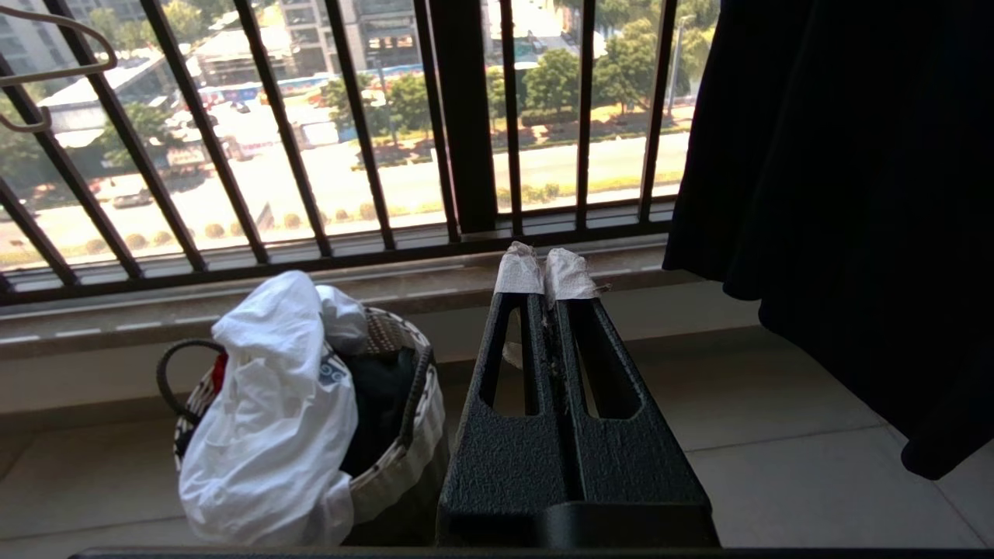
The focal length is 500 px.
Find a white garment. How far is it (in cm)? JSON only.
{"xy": [264, 484], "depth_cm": 56.6}
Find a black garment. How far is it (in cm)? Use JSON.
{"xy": [823, 212], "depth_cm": 42.3}
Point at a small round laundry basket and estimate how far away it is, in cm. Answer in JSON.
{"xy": [394, 490], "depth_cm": 66.3}
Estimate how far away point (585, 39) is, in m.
0.765
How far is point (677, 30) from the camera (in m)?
0.785
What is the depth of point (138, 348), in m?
1.013
